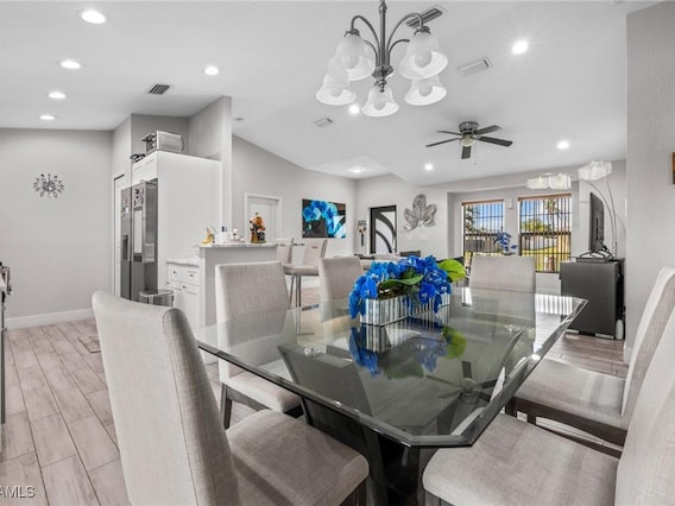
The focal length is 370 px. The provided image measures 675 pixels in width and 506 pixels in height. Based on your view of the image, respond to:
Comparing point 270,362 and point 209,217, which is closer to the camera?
point 270,362

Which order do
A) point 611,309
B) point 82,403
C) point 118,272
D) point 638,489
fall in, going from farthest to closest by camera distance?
point 118,272 → point 611,309 → point 82,403 → point 638,489

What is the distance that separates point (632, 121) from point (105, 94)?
5.05 m

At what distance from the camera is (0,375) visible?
1772 mm

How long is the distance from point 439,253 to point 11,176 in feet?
24.7

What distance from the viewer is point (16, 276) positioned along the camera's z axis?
14.7 feet

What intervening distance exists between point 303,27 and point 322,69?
2.83ft

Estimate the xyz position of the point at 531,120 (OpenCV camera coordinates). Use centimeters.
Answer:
(273, -186, 519)

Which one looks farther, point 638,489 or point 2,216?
point 2,216

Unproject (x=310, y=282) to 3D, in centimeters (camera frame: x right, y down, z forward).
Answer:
(-62, 67, 845)

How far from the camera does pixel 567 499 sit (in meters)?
0.83

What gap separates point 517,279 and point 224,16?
2950 mm

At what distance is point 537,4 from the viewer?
10.1 ft

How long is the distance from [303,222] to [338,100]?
603 cm

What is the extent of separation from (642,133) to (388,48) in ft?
8.18

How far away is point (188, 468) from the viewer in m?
0.60

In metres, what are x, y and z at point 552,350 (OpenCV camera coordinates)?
(2.03, 0.93, 3.50)

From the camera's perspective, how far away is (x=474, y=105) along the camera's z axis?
16.0ft

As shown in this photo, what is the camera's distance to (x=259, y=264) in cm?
201

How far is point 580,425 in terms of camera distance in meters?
1.32

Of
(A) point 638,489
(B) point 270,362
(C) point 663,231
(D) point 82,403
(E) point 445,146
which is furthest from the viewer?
(E) point 445,146

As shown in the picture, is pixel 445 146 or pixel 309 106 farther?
pixel 445 146

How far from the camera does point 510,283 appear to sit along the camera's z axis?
111 inches
